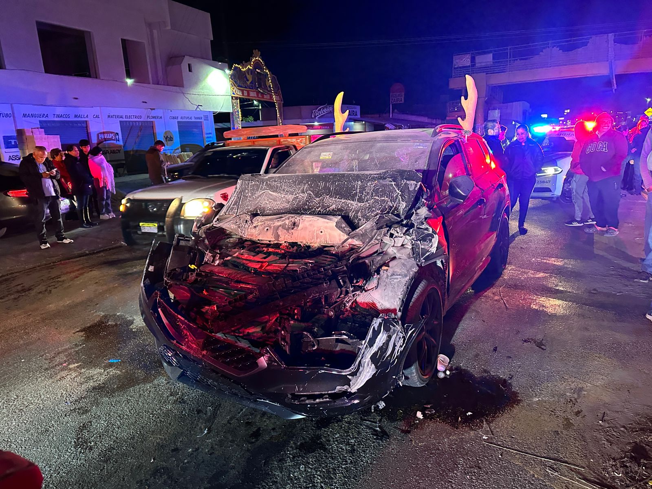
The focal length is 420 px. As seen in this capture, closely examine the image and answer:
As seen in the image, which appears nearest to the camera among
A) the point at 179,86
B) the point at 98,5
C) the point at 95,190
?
the point at 95,190

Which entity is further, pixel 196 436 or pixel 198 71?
pixel 198 71

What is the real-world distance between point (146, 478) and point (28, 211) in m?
7.67

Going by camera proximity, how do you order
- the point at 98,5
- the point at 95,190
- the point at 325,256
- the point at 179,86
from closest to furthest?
the point at 325,256, the point at 95,190, the point at 98,5, the point at 179,86

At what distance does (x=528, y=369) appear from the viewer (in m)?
3.33

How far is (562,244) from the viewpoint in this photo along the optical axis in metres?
6.89

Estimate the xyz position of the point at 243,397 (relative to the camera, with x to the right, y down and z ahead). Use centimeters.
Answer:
(-49, 91, 253)

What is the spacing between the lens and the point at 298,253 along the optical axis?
3.24 meters

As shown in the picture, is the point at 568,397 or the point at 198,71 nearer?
the point at 568,397

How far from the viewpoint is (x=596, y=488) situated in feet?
7.07

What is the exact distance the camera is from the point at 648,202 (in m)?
5.30

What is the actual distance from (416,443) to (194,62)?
2392cm

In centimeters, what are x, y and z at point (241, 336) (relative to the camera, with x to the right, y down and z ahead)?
(-53, 58, 266)

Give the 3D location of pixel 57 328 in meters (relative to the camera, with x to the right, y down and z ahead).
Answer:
(-2.84, 0.89, 4.47)

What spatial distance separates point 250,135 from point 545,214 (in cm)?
675

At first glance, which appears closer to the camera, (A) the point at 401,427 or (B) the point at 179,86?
(A) the point at 401,427

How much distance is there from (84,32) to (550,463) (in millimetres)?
21796

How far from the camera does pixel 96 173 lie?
10133mm

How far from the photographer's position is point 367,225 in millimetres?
3195

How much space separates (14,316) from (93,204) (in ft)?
19.7

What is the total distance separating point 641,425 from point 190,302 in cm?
297

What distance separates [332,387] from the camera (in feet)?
7.70

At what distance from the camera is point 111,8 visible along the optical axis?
18594 mm
